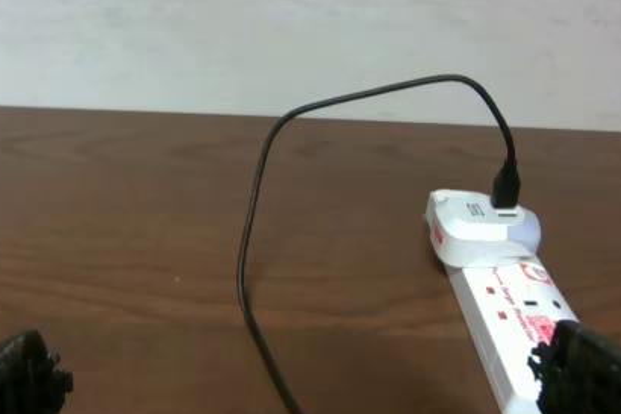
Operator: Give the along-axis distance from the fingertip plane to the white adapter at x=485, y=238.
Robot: 21.3 cm along the approach axis.
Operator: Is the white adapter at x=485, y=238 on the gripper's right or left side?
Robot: Right, that's it.
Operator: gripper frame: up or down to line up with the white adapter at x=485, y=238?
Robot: Move down.
